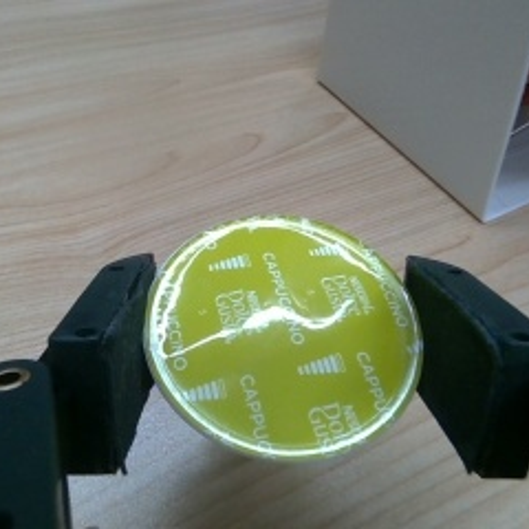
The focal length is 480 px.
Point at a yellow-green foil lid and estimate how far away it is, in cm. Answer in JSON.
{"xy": [285, 347], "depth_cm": 7.9}
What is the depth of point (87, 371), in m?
0.069
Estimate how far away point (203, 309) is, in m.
0.082
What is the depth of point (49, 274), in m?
0.171
